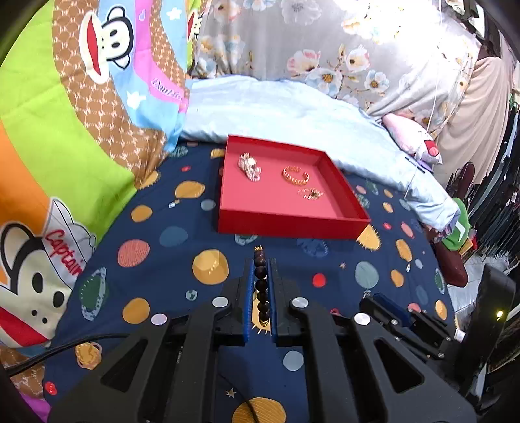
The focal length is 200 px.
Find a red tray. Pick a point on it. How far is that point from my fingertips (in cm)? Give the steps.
Where the fingertips would meet: at (260, 263), depth ~ 13.1 cm
Red tray: at (304, 219), depth ~ 27.1 cm
Forward = object depth - fingertip depth = 27.1 - 13.1 = 14.0 cm
Right of the fingertips ~ 6.1 cm
Down from the fingertips ~ -2.4 cm
Distance = sqrt(forward**2 + right**2 + down**2) = sqrt(14.0**2 + 6.1**2 + (-2.4)**2) = 15.5 cm
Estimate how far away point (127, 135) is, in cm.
31.1
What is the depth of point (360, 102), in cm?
102.9
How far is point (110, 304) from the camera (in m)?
0.162
